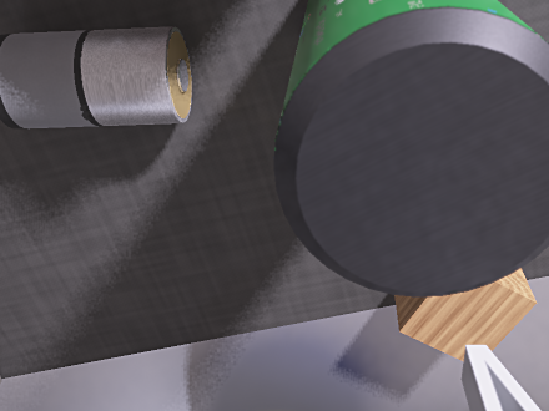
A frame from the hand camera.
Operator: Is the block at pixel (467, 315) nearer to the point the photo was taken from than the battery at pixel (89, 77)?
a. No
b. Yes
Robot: a
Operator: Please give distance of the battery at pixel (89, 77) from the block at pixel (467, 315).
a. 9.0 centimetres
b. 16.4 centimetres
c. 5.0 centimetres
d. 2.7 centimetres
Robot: b
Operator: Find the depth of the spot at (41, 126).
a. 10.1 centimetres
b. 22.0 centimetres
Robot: b
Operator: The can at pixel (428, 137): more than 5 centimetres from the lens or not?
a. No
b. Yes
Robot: b
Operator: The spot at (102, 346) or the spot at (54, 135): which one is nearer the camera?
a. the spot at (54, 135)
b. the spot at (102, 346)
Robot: a
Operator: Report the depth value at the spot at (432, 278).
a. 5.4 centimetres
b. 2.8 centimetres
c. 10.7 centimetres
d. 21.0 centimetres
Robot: c
